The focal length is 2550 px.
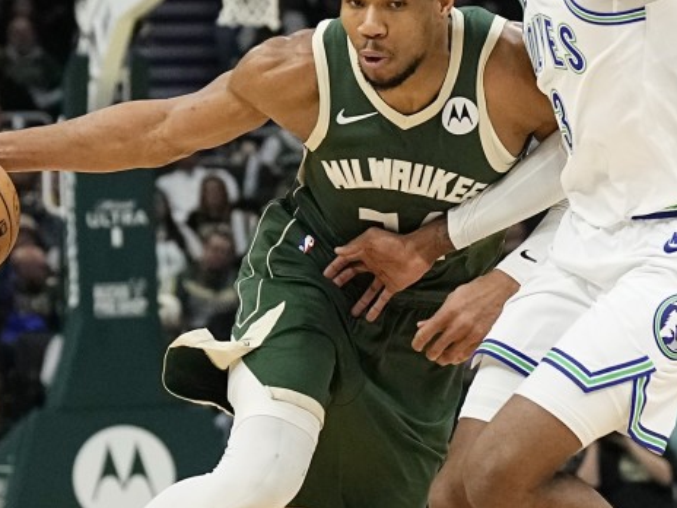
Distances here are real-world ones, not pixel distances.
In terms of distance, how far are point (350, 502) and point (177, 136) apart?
32.7 inches

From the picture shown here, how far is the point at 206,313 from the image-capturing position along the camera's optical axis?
1454 cm

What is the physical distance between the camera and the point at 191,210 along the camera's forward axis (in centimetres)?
1622

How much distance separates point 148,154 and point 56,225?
430 inches

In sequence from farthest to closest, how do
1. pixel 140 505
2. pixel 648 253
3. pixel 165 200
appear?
pixel 165 200
pixel 140 505
pixel 648 253

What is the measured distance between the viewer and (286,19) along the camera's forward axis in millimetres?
18766

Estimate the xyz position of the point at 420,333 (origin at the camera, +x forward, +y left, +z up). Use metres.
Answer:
(5.16, -0.17, -0.16)

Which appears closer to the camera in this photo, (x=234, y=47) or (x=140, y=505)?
(x=140, y=505)

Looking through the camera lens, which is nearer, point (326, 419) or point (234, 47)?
point (326, 419)

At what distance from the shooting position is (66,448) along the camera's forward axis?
12392 mm

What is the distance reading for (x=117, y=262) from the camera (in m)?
12.7

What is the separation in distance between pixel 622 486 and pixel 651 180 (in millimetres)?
8922

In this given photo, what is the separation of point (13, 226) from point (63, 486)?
7.09 metres

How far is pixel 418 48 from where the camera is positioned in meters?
5.11

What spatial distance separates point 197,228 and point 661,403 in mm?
11090

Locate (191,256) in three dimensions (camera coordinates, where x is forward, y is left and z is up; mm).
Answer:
(15485, 890, -13)

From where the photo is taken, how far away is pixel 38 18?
18.9 m

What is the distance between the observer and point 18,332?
14.7m

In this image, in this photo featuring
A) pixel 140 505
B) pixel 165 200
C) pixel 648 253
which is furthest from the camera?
pixel 165 200

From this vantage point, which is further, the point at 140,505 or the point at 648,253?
the point at 140,505

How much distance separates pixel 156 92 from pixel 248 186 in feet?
8.48

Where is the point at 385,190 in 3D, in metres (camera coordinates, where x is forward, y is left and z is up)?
(5.29, -0.10, 0.13)

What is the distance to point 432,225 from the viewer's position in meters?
5.28
